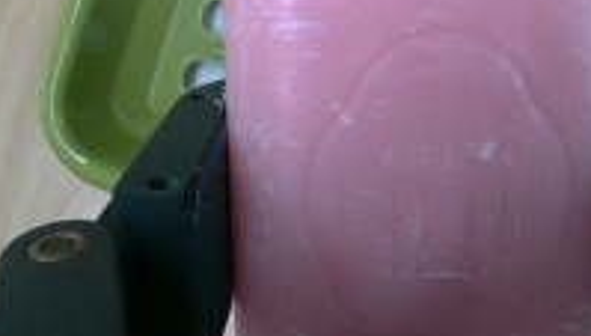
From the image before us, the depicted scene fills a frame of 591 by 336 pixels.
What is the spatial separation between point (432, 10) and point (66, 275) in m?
0.045

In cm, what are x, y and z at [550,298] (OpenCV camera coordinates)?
(2.9, 1.5, 7.2)

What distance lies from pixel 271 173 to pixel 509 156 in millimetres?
26

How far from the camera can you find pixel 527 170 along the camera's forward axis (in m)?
0.068

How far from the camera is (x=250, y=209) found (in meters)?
0.074

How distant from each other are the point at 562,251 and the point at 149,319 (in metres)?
0.046

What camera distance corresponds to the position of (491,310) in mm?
72

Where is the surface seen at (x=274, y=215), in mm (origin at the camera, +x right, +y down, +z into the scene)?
(-2, 5, 72)

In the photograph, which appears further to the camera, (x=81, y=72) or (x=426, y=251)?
(x=81, y=72)

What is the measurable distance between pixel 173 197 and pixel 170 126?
19 mm

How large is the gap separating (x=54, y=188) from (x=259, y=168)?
148 mm

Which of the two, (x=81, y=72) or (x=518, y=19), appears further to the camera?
(x=81, y=72)

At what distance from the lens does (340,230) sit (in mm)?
71

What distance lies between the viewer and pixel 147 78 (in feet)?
0.581

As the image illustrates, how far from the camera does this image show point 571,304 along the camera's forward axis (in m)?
0.072

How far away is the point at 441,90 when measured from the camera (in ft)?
0.218

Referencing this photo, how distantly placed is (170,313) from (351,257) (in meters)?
0.020

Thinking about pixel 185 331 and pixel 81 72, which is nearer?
pixel 185 331

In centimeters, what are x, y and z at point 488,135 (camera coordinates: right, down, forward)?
(2.1, -0.3, 6.7)

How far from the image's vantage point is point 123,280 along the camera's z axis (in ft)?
0.220

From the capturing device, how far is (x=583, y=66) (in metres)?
0.066
